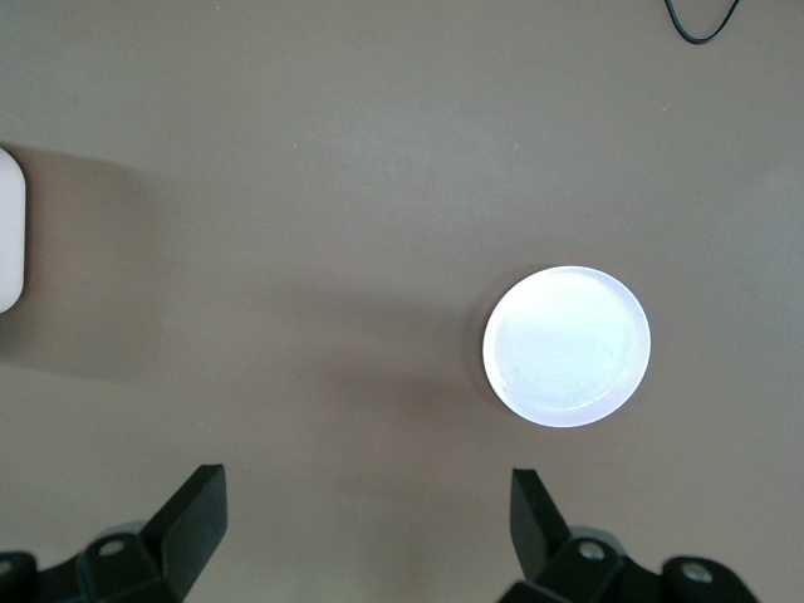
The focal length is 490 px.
Q: How far do I shift left or right to line up with the white plate at (568, 333)?
A) left 20 cm
B) right 20 cm
A: B
Q: Forward gap along the tool axis between gripper tips and the white plate at (568, 333)?
A) 39 cm
B) 21 cm
A: A
